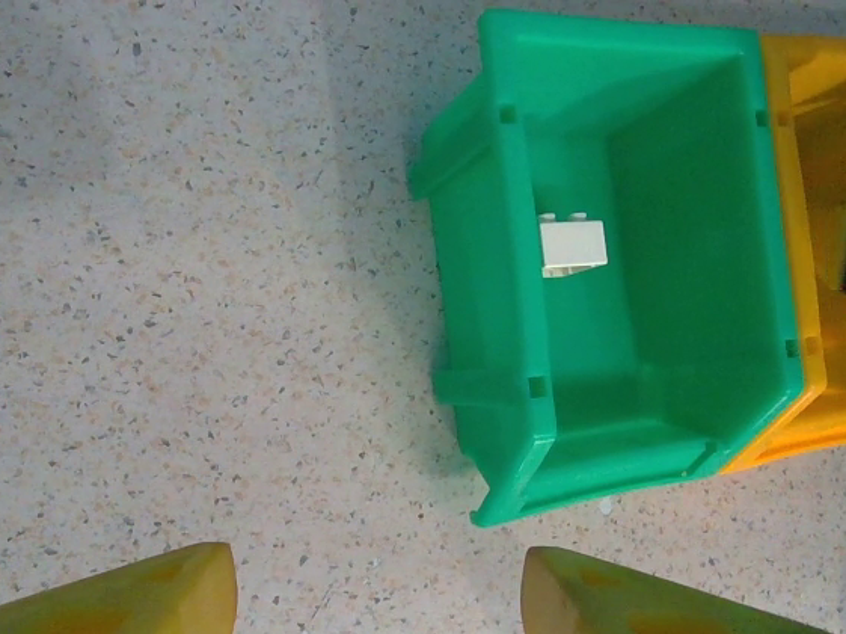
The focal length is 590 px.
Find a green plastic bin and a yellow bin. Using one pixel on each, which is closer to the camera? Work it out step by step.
Green plastic bin: pixel (622, 376), depth ≈ 28.7 cm
Yellow bin: pixel (807, 68), depth ≈ 23.8 cm
Compare the depths: 23.8 < 28.7
Closer to the camera: yellow bin
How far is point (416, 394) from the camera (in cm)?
26.0
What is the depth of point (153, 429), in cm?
22.7
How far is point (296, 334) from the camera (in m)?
0.246
